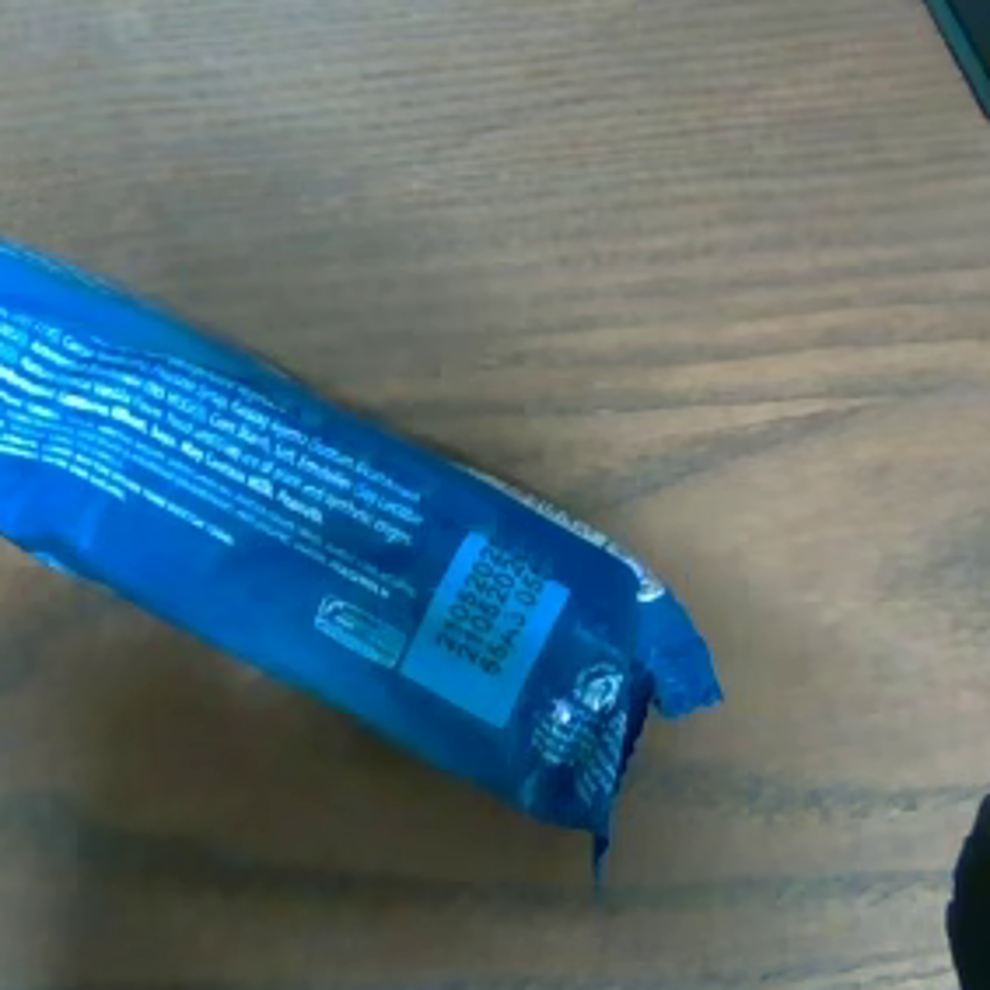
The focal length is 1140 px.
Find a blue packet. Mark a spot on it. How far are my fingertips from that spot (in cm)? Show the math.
Where the fingertips would meet: at (410, 853), depth ≈ 9.5 cm
Blue packet: at (400, 585), depth ≈ 16.5 cm
Forward = object depth - fingertip depth = 16.5 - 9.5 = 7.0 cm
Right of the fingertips ≈ -0.2 cm
Down from the fingertips ≈ -1.4 cm
Distance = √(forward² + right² + down²) = √(7.0² + (-0.2)² + (-1.4)²) = 7.1 cm
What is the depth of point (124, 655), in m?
0.20
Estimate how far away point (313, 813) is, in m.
0.19
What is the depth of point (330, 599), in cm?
16.8
